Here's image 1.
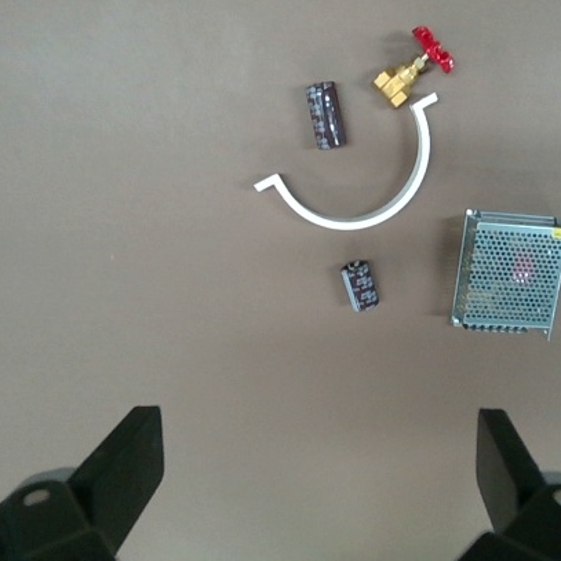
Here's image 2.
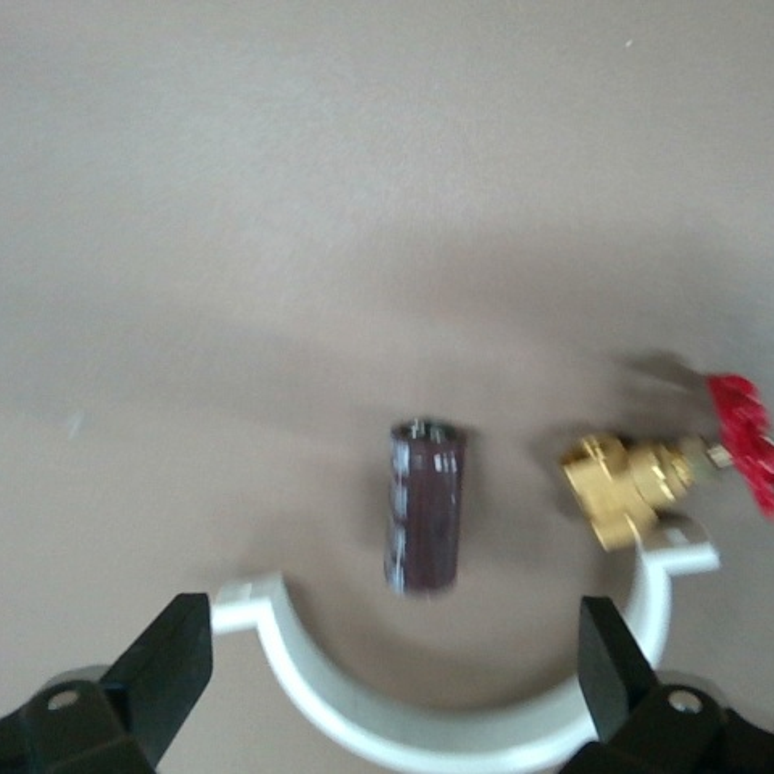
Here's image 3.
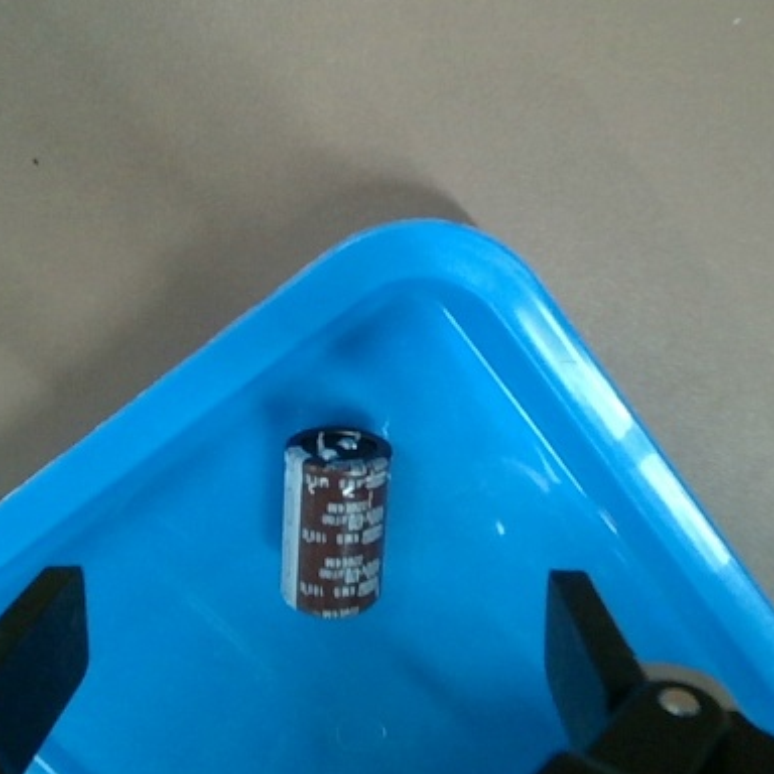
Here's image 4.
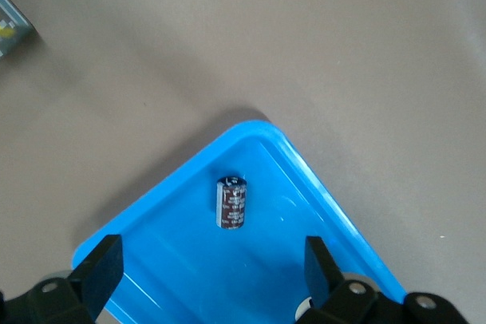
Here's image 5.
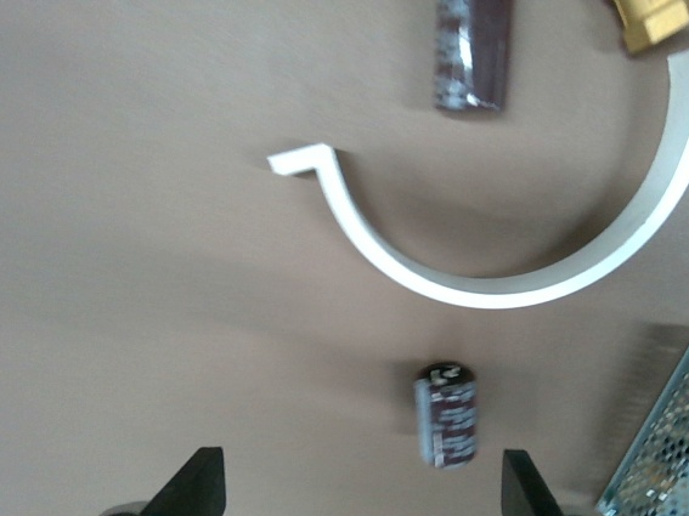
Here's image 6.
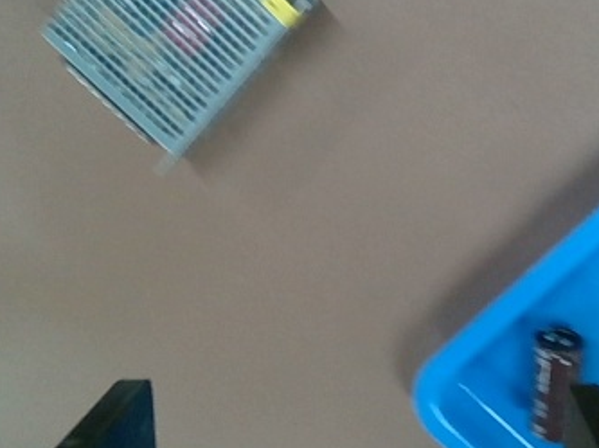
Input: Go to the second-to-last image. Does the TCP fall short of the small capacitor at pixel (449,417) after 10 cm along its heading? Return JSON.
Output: {"result": false}
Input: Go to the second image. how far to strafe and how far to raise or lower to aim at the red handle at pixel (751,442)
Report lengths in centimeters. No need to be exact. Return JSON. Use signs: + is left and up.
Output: {"left_cm": -11, "up_cm": 4}
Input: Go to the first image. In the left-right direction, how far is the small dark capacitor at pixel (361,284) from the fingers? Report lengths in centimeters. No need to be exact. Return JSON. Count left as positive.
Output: {"left_cm": -2}
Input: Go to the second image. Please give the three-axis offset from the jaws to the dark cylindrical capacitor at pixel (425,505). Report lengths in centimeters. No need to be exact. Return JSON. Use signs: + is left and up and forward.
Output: {"left_cm": -1, "up_cm": 2, "forward_cm": 7}
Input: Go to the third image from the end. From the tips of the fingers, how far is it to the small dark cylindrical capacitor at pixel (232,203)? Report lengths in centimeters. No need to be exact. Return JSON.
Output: {"result_cm": 14}
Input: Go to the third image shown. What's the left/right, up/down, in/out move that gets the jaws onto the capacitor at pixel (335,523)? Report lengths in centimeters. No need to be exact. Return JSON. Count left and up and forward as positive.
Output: {"left_cm": 0, "up_cm": 0, "forward_cm": 4}
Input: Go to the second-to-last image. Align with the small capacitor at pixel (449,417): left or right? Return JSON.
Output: {"result": "right"}
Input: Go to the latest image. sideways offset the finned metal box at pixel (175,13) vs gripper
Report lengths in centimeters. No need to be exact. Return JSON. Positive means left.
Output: {"left_cm": 11}
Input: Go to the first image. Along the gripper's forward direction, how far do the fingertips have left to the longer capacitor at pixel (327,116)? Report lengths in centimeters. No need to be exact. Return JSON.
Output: {"result_cm": 36}
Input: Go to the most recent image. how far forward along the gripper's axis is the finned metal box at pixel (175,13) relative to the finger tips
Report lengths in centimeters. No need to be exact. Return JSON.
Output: {"result_cm": 22}
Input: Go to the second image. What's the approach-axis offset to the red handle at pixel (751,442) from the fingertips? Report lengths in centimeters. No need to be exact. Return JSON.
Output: {"result_cm": 4}
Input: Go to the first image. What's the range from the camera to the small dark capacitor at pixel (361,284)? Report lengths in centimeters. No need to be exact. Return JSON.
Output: {"result_cm": 55}
